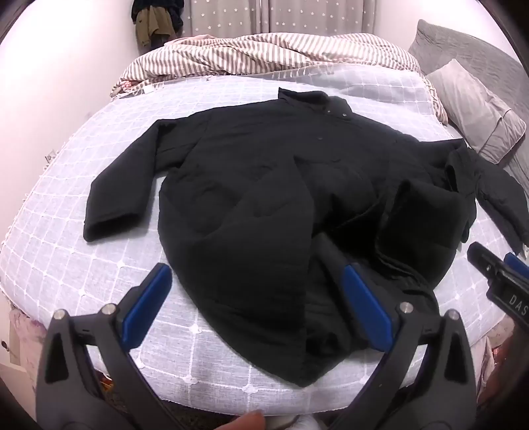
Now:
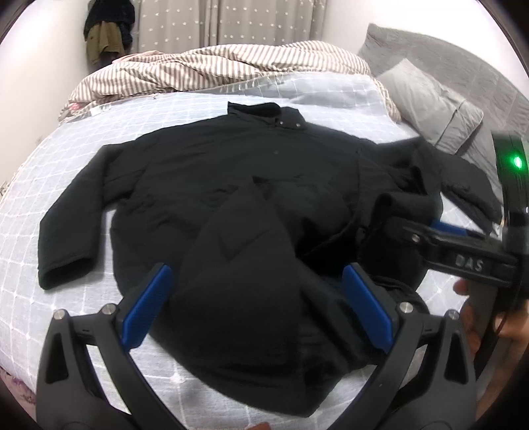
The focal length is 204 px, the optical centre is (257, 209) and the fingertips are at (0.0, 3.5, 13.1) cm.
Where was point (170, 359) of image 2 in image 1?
[193, 309]
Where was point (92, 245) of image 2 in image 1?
[140, 204]
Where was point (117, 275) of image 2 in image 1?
[160, 232]
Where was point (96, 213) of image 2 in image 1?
[147, 178]
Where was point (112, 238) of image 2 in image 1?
[160, 200]
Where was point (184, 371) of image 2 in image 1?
[203, 323]
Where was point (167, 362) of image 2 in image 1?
[190, 312]
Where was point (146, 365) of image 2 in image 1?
[170, 312]
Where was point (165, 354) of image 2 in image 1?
[190, 304]
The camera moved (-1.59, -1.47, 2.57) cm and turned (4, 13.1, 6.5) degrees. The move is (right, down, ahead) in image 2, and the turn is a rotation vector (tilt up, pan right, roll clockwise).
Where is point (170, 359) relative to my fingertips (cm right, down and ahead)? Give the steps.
In image 1: (193, 309)
Lens distortion: too large to triangulate
Estimated depth ~ 15.4 cm
Right of the camera ~ -9.0 cm
Down from the camera ~ 15.5 cm
Offset = (right, down, depth) - fingertips = (-9.0, 15.5, 15.4) - (0.0, 3.5, 13.1) = (-9.0, 12.0, 2.3) cm
Between the fingers? no
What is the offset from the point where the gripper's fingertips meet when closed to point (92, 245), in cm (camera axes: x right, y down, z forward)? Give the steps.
In image 1: (140, 204)
Lens distortion: too large to triangulate
Estimated depth ~ 20.3 cm
Right of the camera ~ -22.1 cm
Down from the camera ~ 4.8 cm
Offset = (right, down, depth) - fingertips = (-22.1, 4.8, 20.3) - (0.0, 3.5, 13.1) = (-22.1, 1.3, 7.2) cm
Between the fingers? no
